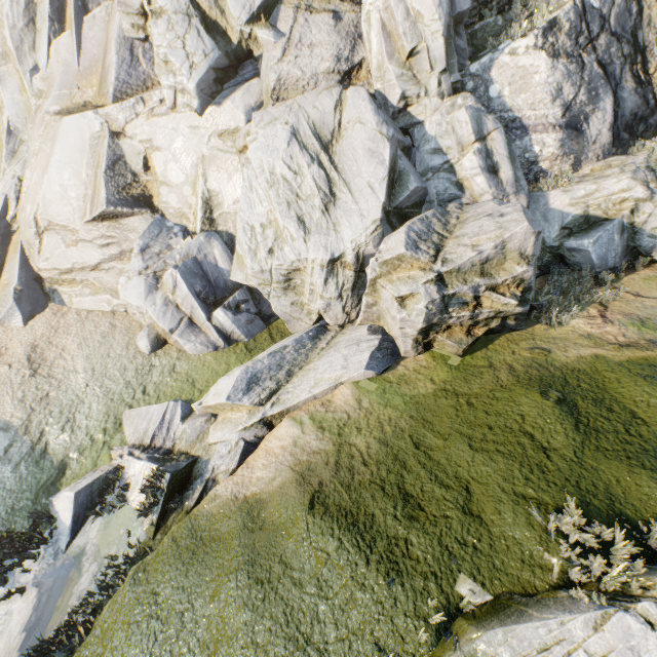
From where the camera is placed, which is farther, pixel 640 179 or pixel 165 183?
pixel 165 183

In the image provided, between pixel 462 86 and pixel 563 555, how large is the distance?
10.7 metres

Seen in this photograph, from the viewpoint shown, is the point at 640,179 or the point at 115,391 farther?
the point at 115,391

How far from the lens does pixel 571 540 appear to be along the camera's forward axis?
3.90m

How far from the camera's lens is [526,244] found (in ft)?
20.5

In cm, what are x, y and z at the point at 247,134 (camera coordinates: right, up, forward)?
(-257, 618, 1049)

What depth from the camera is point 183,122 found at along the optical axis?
11.2m

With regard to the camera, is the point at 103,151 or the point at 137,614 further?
the point at 103,151

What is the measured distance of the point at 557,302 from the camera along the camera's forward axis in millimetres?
7383

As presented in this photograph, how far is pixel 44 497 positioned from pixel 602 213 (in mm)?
14680

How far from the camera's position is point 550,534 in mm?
4020

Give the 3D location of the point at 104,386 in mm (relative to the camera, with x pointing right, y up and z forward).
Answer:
(-6727, -1739, 9852)

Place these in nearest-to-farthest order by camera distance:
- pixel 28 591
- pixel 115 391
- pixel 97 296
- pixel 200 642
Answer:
1. pixel 200 642
2. pixel 28 591
3. pixel 115 391
4. pixel 97 296

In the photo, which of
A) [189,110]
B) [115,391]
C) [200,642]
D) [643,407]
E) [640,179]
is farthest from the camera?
[189,110]

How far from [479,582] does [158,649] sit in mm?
4635

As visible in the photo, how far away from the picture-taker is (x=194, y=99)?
34.9ft

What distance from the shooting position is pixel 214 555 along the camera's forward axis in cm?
543

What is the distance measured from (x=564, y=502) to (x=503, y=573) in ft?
4.09

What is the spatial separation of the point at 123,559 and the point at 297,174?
30.9 feet

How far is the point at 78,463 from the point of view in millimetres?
8352

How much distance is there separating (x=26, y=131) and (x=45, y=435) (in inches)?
550

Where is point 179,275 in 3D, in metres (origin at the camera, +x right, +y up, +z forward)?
(-4.47, 1.58, 9.84)

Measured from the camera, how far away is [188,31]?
33.7 ft
